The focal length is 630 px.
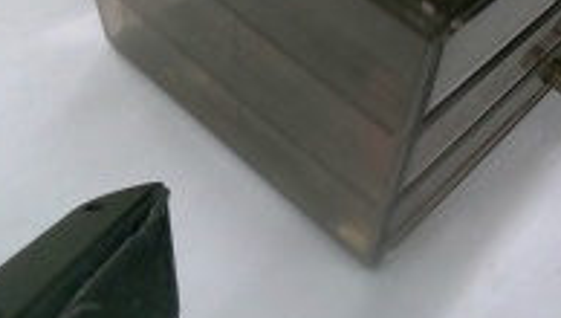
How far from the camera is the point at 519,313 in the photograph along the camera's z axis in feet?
0.630

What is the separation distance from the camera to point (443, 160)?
180 millimetres

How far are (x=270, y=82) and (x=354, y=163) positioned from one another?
0.104ft

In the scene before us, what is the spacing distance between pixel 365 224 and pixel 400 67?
0.065 metres

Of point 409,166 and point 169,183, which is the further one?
point 169,183

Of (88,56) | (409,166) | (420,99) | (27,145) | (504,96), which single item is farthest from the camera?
(88,56)

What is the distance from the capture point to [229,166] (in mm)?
220

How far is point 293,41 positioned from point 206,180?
0.260ft

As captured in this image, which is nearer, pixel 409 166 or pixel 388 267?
pixel 409 166

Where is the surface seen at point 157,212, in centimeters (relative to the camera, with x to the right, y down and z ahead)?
(-1.7, 0.8, 9.3)

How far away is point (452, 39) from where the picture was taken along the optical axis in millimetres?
119

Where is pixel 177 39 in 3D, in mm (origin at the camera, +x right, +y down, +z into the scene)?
(-30, -37, 199)

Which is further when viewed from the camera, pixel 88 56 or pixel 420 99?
pixel 88 56

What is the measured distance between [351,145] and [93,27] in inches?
5.39

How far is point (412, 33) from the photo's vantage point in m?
0.117

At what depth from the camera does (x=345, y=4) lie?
127 millimetres

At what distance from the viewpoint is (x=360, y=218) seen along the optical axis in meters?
0.180

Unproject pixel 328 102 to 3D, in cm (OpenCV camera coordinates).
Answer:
(1.2, -1.4, 15.5)

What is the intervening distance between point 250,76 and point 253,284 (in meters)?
0.064

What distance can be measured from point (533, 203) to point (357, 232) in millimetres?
74

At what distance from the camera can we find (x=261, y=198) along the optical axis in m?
0.213

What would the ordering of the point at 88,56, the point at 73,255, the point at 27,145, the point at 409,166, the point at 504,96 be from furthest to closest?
the point at 88,56 > the point at 27,145 > the point at 504,96 > the point at 409,166 > the point at 73,255

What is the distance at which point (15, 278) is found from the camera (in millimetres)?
71
